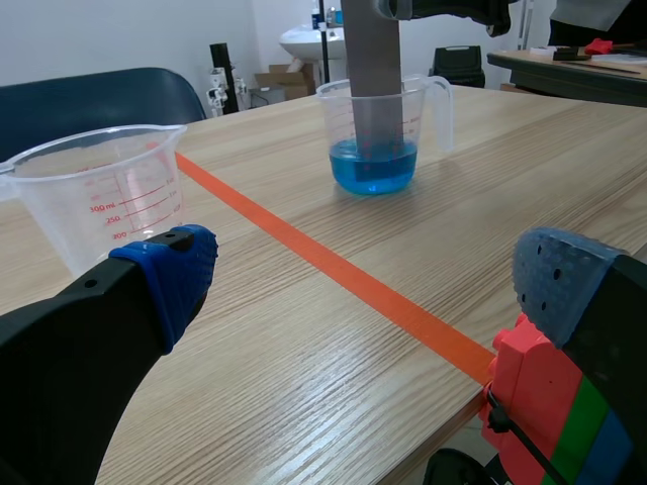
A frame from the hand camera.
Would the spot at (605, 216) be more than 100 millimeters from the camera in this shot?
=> Yes.
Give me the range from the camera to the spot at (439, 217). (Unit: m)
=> 0.310
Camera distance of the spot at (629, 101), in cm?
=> 63.7
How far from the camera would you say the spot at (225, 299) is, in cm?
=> 24.0
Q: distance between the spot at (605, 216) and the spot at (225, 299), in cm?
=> 27.8
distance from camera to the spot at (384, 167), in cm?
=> 33.4
